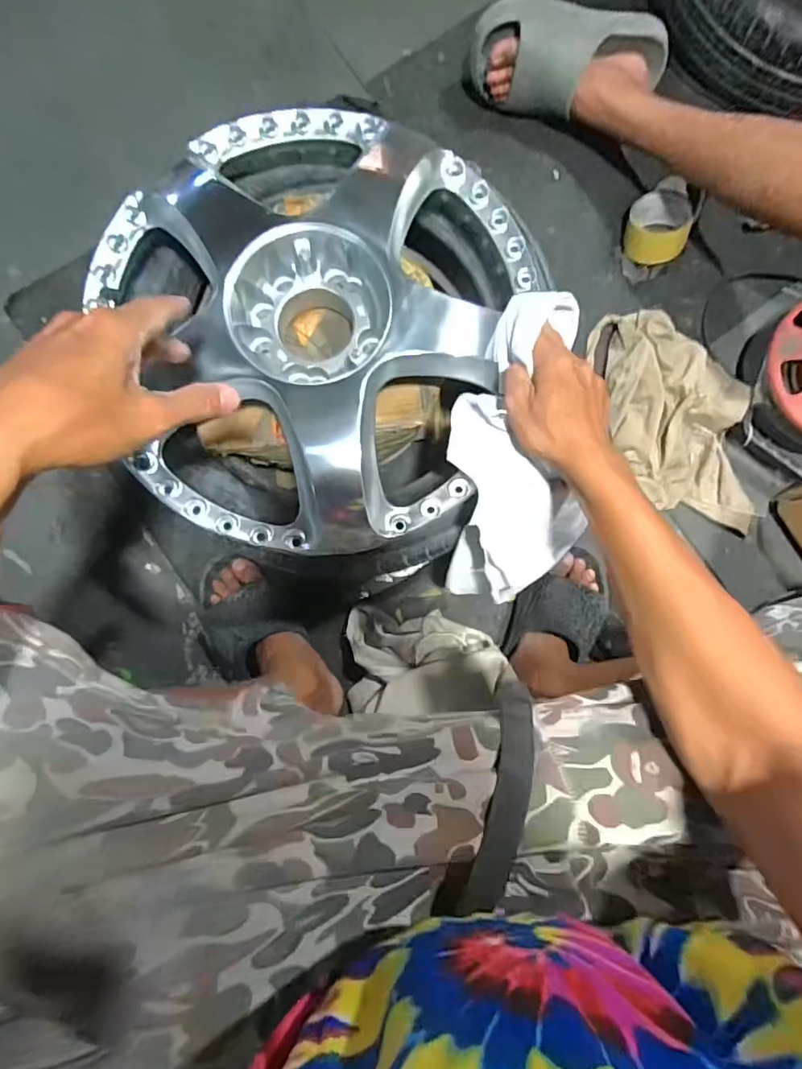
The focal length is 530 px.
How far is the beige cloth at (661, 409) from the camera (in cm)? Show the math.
Edge pixels: (661, 310), (731, 530)
Physical span ~ 32.1 cm
Span in pixels = sqrt((731 - 661)**2 + (530 - 310)**2) = 231 px
Depth = focal length * physical span / span in pixels = 530 * 32.1 / 231 = 73.6 cm
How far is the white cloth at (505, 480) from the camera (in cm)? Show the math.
Edge pixels: (515, 295), (515, 598)
Physical span ~ 28.9 cm
Span in pixels = 598 - 295 = 303 px
Depth = focal length * physical span / span in pixels = 530 * 28.9 / 303 = 50.6 cm
